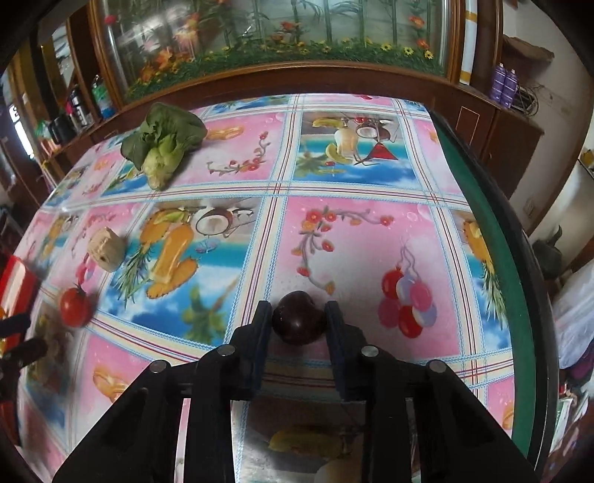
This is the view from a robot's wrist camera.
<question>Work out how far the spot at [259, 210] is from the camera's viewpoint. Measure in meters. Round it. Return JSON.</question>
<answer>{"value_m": 0.18}</answer>
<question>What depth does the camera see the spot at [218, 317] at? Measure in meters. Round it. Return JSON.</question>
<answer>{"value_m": 0.13}</answer>
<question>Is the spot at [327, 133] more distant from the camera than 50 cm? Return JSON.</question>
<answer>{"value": false}</answer>
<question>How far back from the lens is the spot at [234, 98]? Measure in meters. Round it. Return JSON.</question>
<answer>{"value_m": 0.87}</answer>
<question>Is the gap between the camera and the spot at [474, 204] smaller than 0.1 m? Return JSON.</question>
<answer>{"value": false}</answer>
